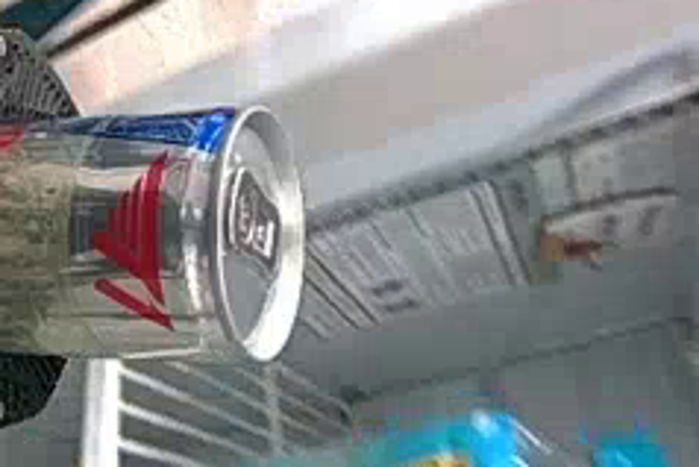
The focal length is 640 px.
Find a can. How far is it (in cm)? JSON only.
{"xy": [89, 236], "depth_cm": 12.0}
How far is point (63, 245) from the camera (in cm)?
12.1
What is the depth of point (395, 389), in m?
0.55
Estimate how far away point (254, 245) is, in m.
0.13
